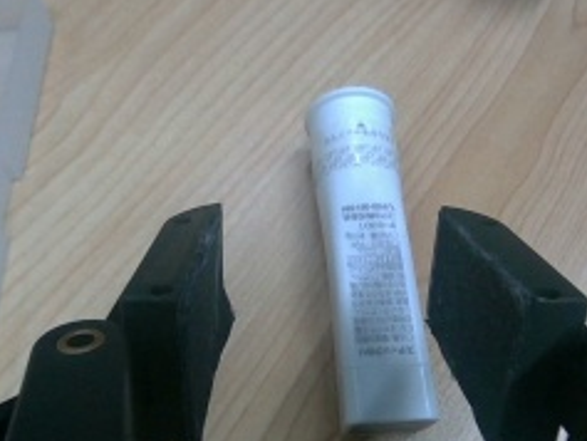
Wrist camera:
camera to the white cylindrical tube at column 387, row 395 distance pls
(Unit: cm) 11.4 centimetres
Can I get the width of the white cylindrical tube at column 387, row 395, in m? 0.019 metres
